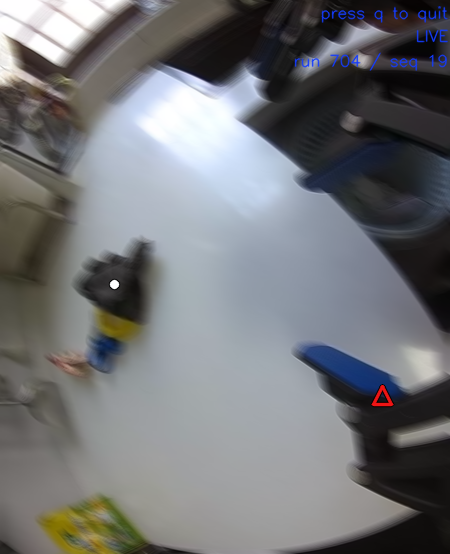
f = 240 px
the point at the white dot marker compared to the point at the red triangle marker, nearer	The point at the red triangle marker.
